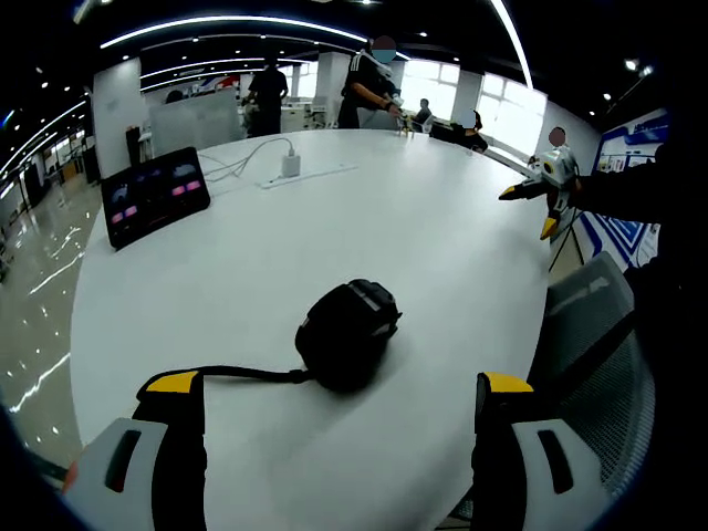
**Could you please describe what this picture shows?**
A wide-angle gripper view of a white table in a large indoor space, with a black object with a strap, a tablet-like screen and a white plug on it, and people in the background.

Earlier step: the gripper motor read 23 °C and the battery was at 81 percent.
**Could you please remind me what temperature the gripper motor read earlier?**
23 °C

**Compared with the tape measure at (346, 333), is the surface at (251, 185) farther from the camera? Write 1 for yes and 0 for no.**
1

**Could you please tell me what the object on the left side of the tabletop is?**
A tablet-like screen

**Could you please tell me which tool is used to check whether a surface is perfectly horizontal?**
A spirit level

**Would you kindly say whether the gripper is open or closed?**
The gripper is open.

